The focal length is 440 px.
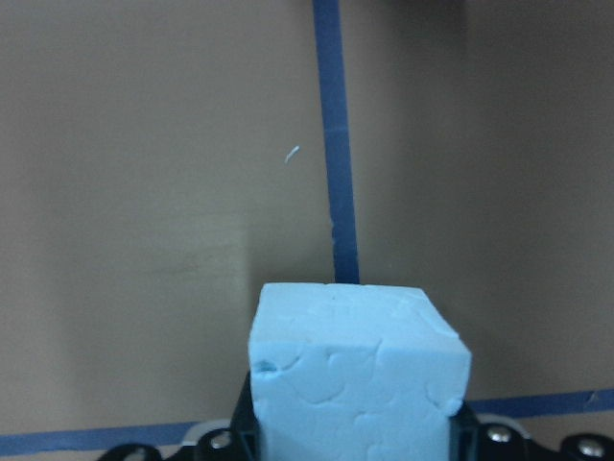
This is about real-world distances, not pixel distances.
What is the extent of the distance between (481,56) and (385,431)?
135 millimetres

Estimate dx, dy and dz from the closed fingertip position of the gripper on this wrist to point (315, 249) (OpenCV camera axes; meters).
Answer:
(-0.010, -0.051, 0.016)

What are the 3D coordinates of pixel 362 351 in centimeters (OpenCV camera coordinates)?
(1.3, 3.1, 11.4)

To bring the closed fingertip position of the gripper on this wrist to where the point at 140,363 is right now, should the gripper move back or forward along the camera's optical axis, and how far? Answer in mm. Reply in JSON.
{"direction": "forward", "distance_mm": 24}

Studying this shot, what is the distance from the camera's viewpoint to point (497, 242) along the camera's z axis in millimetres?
176

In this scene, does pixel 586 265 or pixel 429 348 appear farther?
pixel 586 265

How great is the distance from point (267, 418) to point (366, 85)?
120 millimetres

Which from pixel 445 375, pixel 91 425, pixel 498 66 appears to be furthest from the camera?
pixel 91 425

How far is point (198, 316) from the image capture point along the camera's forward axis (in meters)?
0.181

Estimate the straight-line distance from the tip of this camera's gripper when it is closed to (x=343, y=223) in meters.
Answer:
0.063

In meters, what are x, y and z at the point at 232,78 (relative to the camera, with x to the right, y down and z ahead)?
(-0.029, -0.058, 0.167)

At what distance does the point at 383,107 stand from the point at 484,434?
114 millimetres

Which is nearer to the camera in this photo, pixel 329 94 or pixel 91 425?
pixel 329 94

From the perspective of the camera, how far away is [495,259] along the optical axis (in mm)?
177

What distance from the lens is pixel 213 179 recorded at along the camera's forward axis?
17.3 centimetres

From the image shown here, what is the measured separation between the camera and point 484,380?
0.184m

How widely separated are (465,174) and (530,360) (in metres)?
0.082

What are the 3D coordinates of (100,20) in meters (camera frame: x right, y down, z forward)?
(-0.078, -0.079, 0.165)

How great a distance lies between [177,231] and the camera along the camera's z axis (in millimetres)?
176

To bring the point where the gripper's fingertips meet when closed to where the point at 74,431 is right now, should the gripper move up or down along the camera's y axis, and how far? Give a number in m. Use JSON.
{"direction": "down", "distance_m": 0.028}

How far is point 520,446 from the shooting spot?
0.111 metres

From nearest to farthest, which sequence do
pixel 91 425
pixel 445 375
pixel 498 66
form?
1. pixel 445 375
2. pixel 498 66
3. pixel 91 425

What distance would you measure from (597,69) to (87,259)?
0.688 ft

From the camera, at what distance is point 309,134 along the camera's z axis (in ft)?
0.558

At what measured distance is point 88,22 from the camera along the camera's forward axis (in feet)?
0.541

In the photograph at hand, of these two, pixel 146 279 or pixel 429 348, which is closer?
pixel 429 348

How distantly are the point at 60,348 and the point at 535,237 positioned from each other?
198 millimetres
